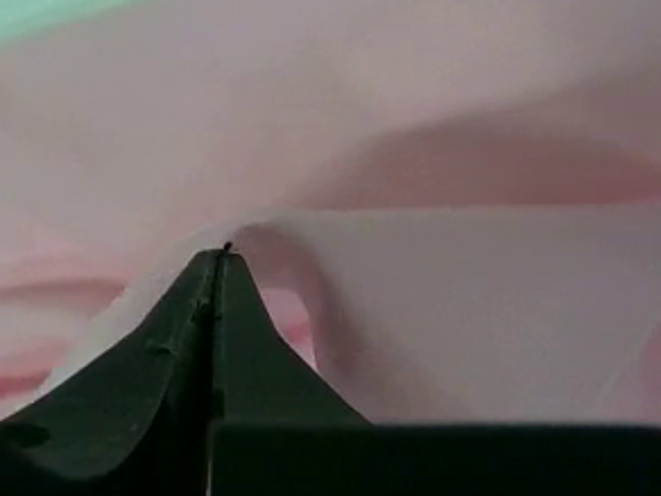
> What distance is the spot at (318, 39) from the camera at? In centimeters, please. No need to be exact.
21 centimeters
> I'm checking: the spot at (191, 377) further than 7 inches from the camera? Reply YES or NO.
NO
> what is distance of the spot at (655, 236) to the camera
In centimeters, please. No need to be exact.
20 centimeters
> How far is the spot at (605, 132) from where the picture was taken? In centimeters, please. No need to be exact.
20 centimeters
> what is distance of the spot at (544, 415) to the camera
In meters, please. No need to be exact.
0.21 meters
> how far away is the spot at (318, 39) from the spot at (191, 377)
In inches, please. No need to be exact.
5 inches
